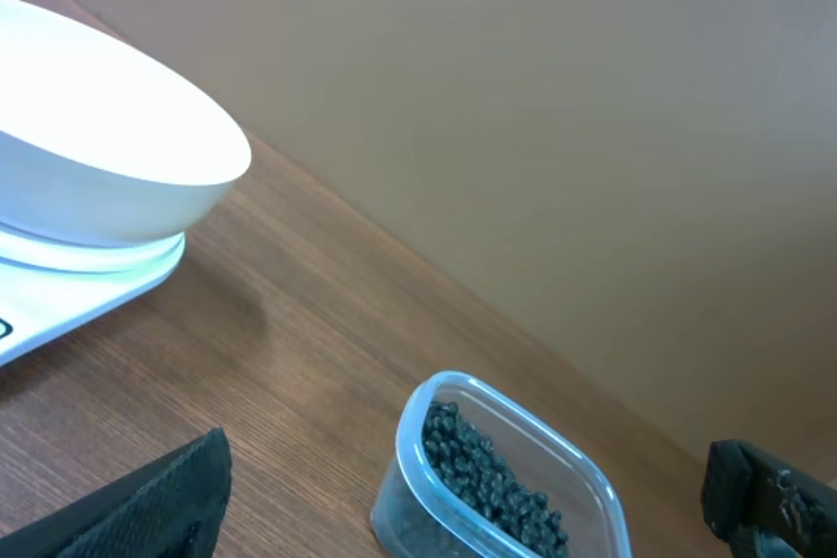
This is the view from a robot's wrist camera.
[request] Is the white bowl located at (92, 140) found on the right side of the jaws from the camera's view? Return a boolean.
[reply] False
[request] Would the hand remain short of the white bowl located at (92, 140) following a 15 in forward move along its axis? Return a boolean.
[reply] False
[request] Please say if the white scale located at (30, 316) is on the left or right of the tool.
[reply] Left.
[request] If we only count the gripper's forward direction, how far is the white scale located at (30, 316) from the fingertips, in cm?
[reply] 13.5 cm.
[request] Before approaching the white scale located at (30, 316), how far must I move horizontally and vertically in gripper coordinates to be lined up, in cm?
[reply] 21.4 cm to the left, then 4.5 cm down.
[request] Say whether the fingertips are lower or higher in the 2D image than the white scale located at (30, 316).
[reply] Lower.
